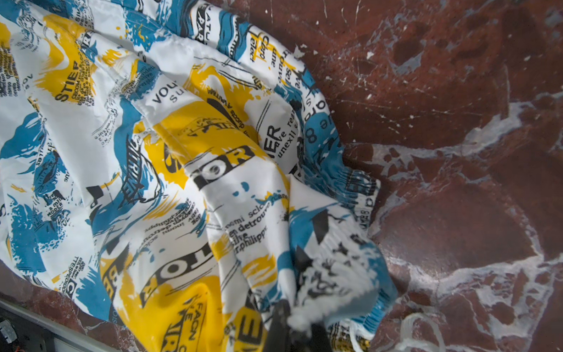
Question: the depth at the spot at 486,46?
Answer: 12.9 cm

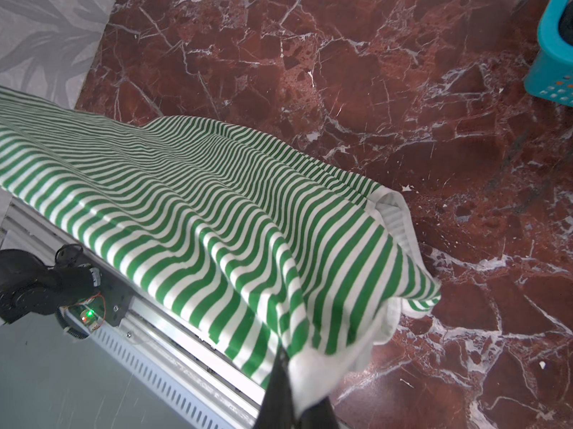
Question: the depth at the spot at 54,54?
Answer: 56.1 cm

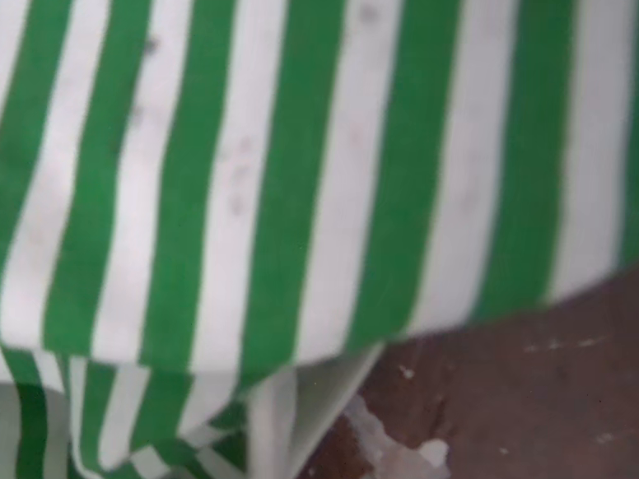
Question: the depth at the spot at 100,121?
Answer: 6.3 cm

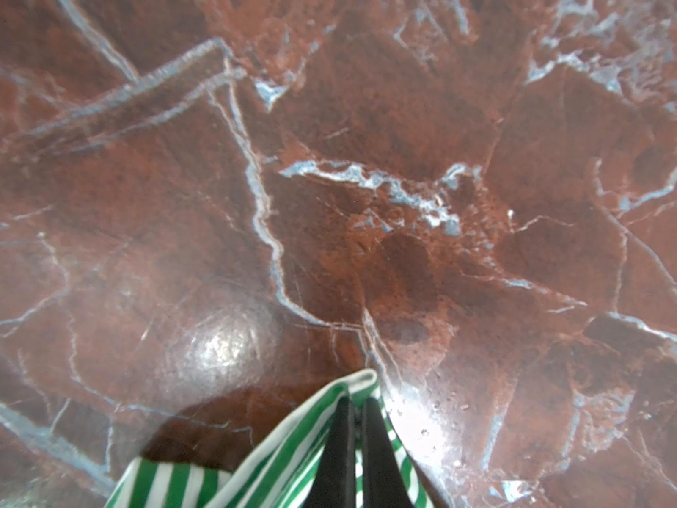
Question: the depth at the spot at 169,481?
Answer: 10.2 cm

